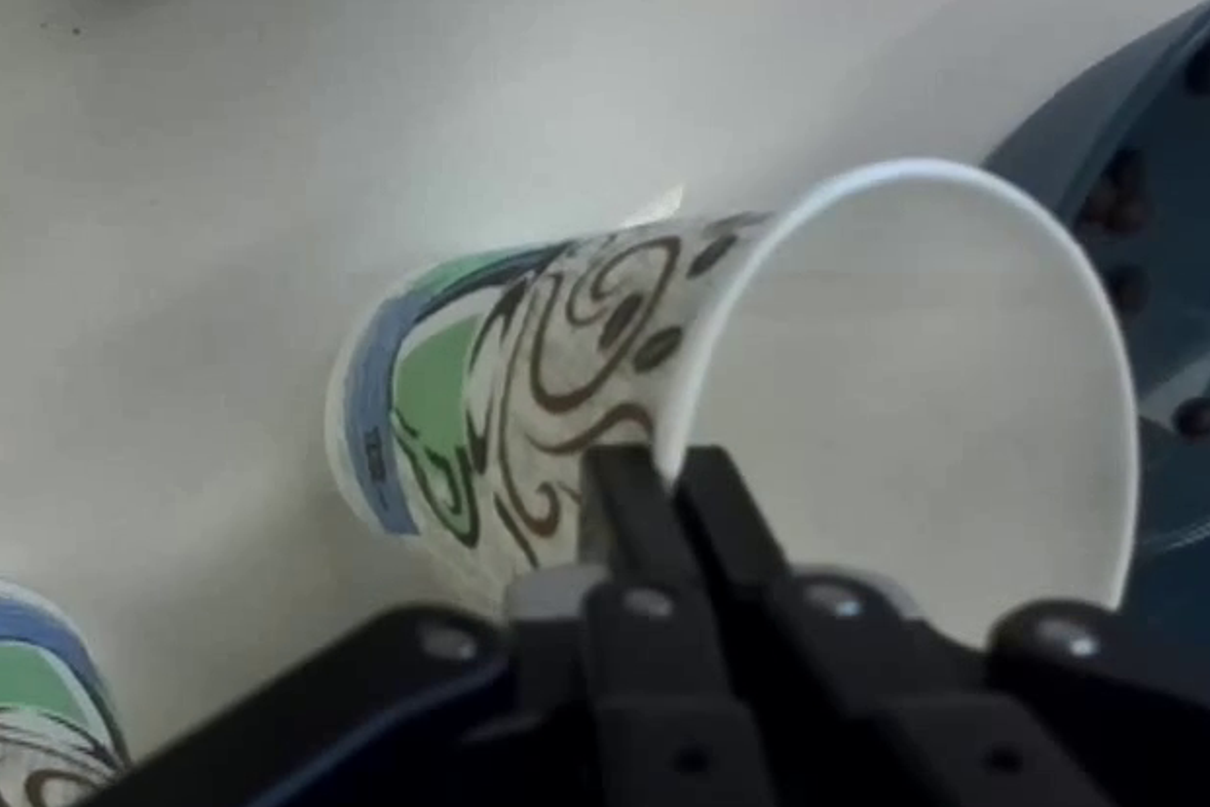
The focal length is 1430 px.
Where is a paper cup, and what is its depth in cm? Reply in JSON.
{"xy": [862, 338], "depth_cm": 21.2}
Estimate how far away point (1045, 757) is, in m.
0.098
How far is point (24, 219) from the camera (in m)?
0.259
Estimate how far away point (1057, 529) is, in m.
0.204
